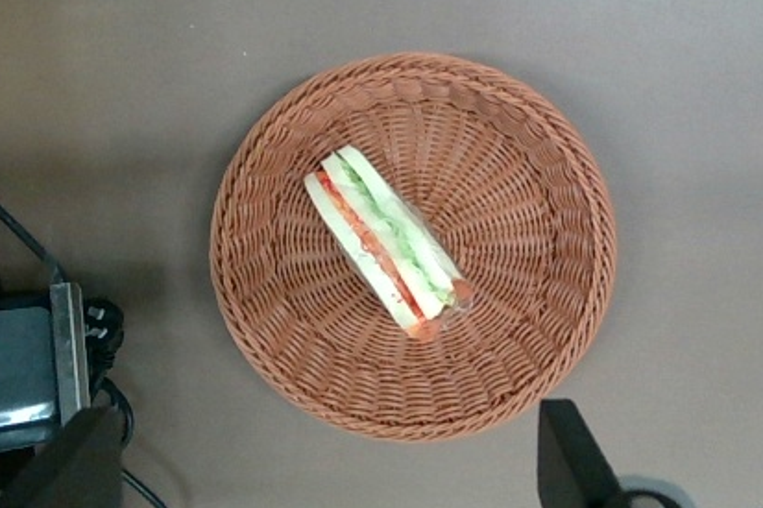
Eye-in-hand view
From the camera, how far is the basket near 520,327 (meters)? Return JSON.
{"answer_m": 0.57}

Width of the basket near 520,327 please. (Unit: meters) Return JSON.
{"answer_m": 0.29}

